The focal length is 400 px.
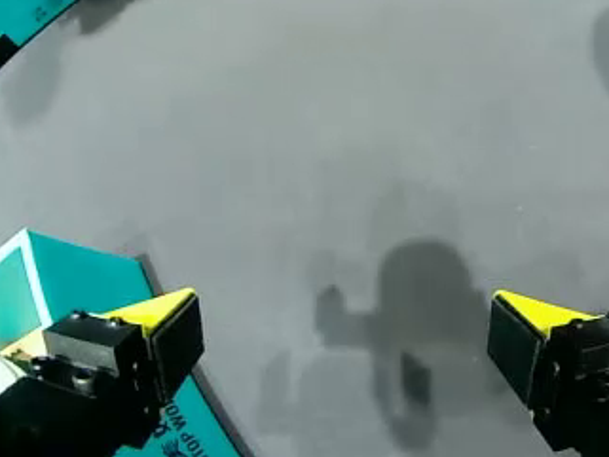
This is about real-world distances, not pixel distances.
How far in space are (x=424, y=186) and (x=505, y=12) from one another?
0.688 ft

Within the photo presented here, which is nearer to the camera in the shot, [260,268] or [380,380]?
[380,380]

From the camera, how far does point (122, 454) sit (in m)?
0.189

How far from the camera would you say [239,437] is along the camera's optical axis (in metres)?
0.307

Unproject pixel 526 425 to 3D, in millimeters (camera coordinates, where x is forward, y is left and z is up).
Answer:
(265, -170, -172)

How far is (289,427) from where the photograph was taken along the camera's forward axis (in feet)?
0.990

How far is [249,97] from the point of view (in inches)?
14.16

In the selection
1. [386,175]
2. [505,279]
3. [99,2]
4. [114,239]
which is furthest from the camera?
[99,2]

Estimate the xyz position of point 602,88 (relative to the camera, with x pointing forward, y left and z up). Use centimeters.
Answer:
(29.3, -28.7, 12.6)

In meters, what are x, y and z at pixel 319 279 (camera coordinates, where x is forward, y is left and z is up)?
(0.318, -0.011, -0.041)

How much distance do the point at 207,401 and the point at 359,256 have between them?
18.1cm

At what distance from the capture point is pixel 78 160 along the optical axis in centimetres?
38.6

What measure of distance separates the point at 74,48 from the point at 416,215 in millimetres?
463

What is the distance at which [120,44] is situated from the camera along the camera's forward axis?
40.8 centimetres

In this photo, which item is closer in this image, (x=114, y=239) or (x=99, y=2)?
(x=114, y=239)

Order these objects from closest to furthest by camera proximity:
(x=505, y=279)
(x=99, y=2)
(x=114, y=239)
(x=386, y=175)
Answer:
(x=505, y=279) < (x=386, y=175) < (x=114, y=239) < (x=99, y=2)

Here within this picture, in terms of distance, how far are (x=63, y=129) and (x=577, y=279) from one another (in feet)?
1.783

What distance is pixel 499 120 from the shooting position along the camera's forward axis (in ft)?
1.018

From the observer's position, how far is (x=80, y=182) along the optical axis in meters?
0.380

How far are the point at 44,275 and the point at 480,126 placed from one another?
1.157ft

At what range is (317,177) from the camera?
1.093 ft

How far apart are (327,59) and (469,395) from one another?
12.61 inches

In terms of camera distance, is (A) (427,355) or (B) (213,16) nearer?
(A) (427,355)
